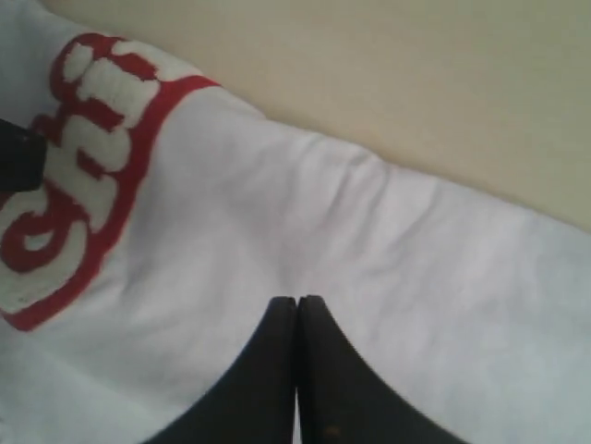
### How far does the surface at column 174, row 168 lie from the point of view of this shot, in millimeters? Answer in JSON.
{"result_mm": 236}

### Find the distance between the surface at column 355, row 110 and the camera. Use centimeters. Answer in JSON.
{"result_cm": 21.7}

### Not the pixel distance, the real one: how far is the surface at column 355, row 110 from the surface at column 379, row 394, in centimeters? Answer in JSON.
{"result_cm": 16.3}

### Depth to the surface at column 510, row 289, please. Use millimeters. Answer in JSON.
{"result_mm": 170}

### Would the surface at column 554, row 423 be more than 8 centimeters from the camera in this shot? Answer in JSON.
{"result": true}

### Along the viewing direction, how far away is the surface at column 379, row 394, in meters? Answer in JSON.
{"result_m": 0.074}

